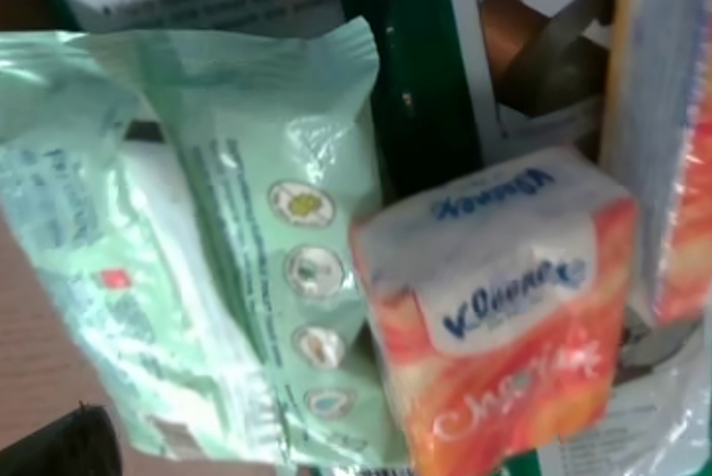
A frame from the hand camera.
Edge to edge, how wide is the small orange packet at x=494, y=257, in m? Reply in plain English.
Edge to edge, the small orange packet at x=494, y=257 spans 0.052 m.
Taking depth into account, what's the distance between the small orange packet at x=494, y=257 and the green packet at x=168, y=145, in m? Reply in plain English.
The real-world distance between the small orange packet at x=494, y=257 and the green packet at x=168, y=145 is approximately 0.060 m.
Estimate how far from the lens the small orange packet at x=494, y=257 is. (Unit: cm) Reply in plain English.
From the lens, the small orange packet at x=494, y=257 is about 11.3 cm away.
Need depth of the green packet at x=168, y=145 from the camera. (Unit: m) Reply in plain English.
Seen from the camera, the green packet at x=168, y=145 lies at a depth of 0.112 m.
